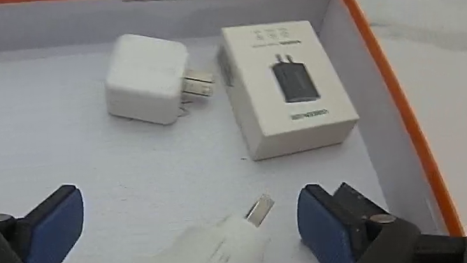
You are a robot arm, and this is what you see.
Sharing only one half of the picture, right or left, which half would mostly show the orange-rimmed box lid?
Right
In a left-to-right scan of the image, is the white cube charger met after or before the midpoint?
Before
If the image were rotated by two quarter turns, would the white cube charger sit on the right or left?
Right
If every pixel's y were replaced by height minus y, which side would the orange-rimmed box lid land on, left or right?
Right
